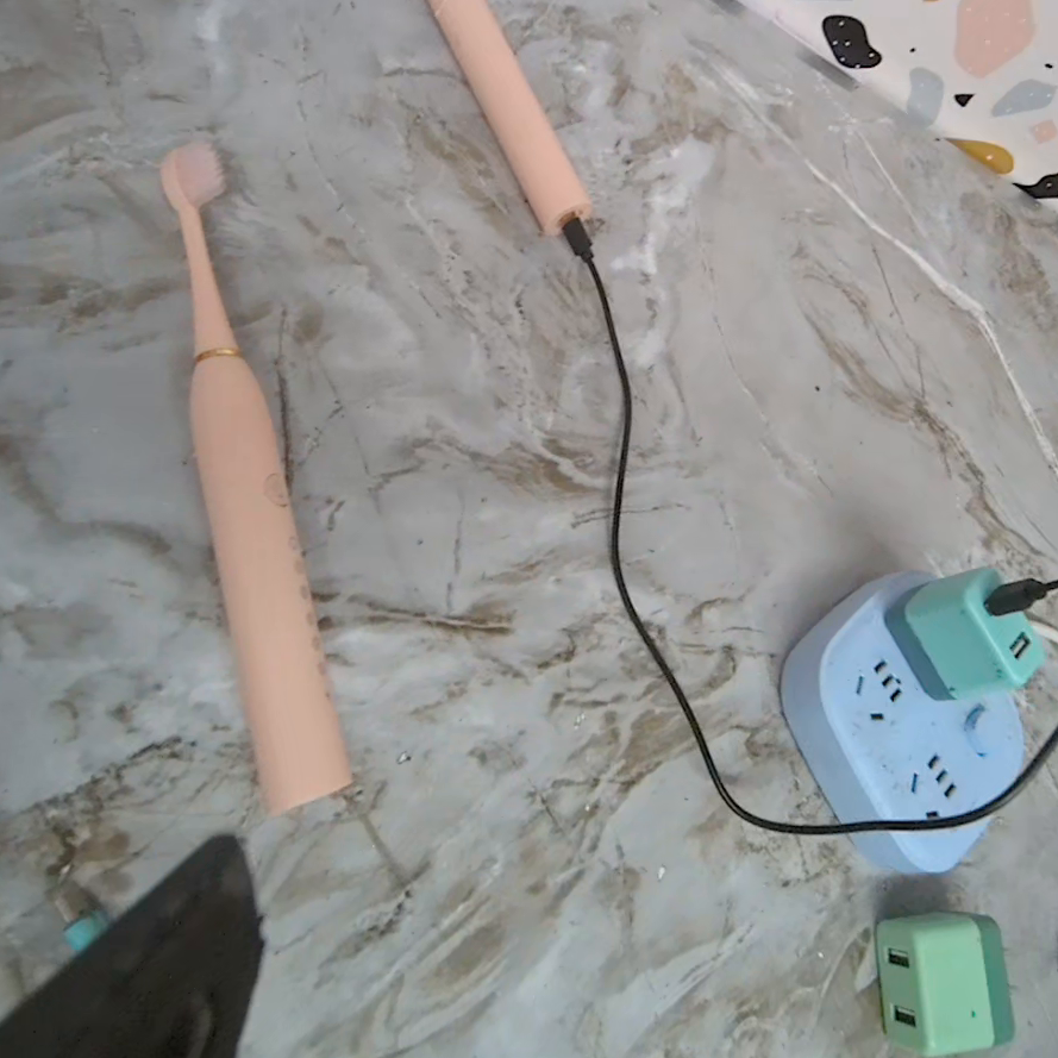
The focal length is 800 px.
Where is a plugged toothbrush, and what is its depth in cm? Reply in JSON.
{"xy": [502, 81], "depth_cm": 35.6}
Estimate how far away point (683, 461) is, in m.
0.36
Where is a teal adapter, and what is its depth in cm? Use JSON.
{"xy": [958, 632], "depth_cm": 31.1}
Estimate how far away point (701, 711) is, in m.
0.32
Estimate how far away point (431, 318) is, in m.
0.32
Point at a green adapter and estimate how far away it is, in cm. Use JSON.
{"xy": [941, 978], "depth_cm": 30.2}
